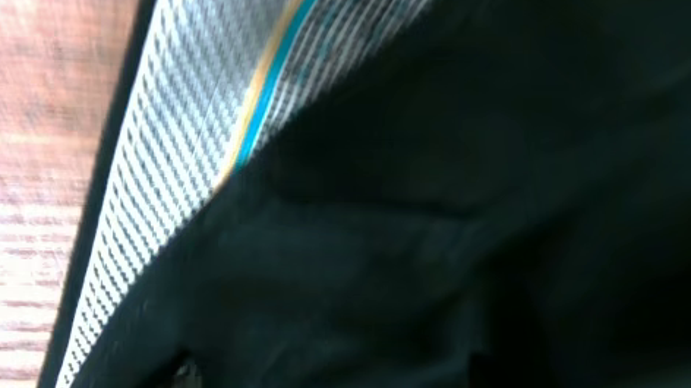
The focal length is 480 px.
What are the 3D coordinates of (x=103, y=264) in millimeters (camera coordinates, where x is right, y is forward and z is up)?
(-45, 87, -13)

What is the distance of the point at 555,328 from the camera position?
113mm

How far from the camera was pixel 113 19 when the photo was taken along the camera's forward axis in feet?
0.239

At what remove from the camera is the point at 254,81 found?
3.10 inches

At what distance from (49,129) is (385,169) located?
0.190 ft

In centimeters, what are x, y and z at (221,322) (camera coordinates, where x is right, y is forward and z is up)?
(-2.5, 9.6, -2.6)

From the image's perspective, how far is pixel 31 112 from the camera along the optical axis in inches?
2.99

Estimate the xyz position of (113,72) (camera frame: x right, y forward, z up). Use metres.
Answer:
(-0.037, 0.076, 0.019)

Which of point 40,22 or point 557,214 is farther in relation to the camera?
point 557,214

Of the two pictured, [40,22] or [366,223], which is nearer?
[40,22]

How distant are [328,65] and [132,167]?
0.038 metres

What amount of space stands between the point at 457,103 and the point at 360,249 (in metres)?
0.033

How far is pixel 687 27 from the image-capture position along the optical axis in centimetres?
8.9

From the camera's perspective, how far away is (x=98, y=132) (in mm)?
79

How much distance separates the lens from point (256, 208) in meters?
0.087

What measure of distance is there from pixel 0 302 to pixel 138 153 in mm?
42

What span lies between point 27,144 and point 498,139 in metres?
0.083

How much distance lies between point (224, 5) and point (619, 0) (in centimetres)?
6.7

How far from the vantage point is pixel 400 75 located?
83 millimetres

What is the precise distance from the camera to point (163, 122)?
0.079m
